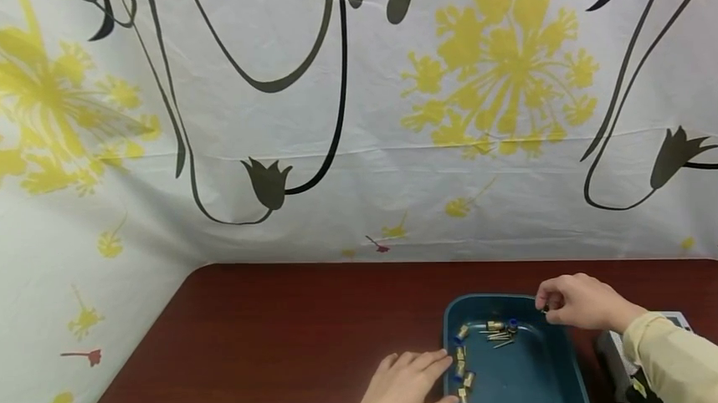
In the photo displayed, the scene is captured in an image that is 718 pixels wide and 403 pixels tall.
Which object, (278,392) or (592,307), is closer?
(592,307)

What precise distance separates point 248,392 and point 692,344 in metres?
0.539

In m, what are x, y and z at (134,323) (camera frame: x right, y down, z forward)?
(-0.341, 0.210, 0.662)

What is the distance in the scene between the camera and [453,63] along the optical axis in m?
0.470

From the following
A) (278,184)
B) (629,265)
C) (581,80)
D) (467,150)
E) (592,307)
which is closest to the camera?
(592,307)

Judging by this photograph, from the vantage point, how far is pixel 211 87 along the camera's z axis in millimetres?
522

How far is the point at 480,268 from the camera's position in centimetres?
72.8

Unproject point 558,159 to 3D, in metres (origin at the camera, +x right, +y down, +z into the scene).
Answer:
(0.281, -0.067, 0.536)

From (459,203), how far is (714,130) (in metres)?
0.359

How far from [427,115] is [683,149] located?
0.381 meters

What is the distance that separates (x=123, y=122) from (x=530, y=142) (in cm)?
54.7

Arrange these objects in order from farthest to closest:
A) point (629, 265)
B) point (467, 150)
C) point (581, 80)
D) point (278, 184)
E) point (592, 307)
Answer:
1. point (629, 265)
2. point (278, 184)
3. point (467, 150)
4. point (581, 80)
5. point (592, 307)

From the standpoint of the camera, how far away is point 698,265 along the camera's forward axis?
0.635m

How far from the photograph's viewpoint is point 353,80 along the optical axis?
0.496 metres

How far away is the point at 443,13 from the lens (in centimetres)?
43.9

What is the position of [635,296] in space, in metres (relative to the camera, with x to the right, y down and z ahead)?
(0.474, 0.182, 0.625)

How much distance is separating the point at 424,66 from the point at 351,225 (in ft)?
0.992

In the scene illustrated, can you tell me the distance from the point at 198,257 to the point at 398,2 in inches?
23.55

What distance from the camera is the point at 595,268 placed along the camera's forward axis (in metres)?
0.708

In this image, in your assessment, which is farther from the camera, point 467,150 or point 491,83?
point 467,150

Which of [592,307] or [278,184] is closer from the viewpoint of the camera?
[592,307]

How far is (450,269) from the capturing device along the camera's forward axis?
747 millimetres

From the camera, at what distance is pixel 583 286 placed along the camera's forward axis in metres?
0.422
